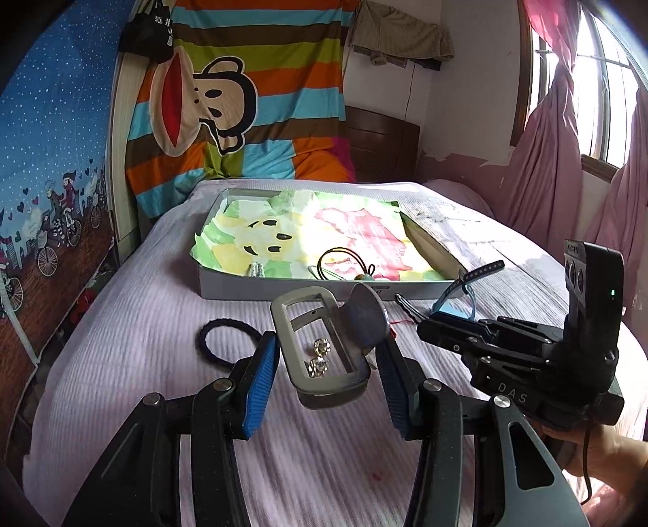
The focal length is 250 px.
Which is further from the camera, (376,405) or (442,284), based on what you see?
(442,284)

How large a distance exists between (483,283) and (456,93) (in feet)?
5.613

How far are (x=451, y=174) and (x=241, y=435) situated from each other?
174.9 cm

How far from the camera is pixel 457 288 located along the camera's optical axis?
0.244 meters

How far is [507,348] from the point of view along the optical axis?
0.158 metres

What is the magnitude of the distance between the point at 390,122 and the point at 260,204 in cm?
160.2

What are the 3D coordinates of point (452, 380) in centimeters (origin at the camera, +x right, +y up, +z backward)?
(11.9, -10.0, -19.6)

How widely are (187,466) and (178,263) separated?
0.208 metres

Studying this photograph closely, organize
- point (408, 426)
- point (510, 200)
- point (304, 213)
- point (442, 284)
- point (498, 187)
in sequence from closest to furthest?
point (408, 426) → point (442, 284) → point (304, 213) → point (510, 200) → point (498, 187)

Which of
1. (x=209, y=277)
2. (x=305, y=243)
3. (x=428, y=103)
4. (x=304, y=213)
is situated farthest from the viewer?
(x=428, y=103)

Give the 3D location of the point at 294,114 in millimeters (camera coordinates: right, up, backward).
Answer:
(-179, 923, -1229)

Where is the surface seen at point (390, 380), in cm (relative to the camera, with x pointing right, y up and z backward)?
(2.5, -4.1, -8.7)

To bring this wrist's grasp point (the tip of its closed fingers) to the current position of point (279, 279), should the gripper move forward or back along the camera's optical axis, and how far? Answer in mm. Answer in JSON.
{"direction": "forward", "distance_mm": 90}

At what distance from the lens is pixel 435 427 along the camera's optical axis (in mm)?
54

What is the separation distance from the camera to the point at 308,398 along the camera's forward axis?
0.103m

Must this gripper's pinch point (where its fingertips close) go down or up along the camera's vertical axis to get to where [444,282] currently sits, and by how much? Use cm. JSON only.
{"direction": "up", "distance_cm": 2.3}

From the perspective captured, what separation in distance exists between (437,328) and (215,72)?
163.9 centimetres

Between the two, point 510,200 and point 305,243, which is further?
point 510,200

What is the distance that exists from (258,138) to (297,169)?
1.013ft

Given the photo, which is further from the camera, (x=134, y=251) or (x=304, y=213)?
(x=134, y=251)

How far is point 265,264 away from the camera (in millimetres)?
286

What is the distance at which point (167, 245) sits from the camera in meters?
0.264

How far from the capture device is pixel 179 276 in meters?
0.221

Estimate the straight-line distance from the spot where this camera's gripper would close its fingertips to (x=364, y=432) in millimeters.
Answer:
78

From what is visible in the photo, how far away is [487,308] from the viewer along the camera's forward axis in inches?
11.67

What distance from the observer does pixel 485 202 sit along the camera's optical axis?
111.9 centimetres

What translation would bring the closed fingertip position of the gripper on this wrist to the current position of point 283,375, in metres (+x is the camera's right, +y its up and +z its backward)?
(-0.031, -0.041, -0.041)
